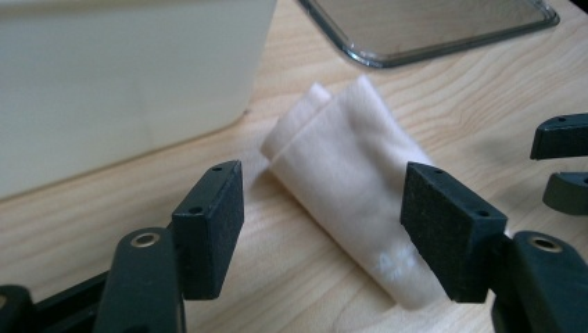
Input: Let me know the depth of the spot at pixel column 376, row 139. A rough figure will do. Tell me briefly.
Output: Along the camera's viewing axis, the spot at pixel column 376, row 139 is 11 cm out.
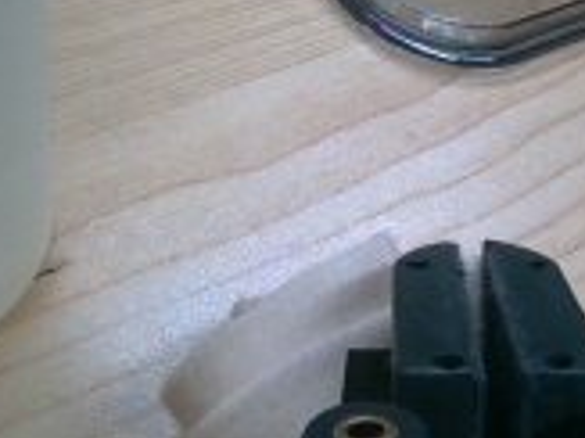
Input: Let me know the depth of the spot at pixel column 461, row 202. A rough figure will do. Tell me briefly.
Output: Along the camera's viewing axis, the spot at pixel column 461, row 202 is 15 cm out.
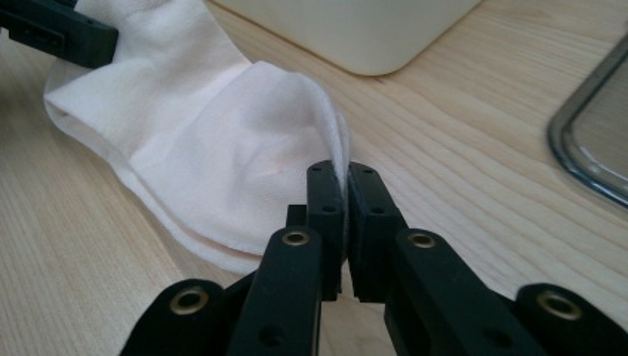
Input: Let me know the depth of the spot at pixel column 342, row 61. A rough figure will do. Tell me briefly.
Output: Along the camera's viewing axis, the spot at pixel column 342, row 61 is 18 cm out.
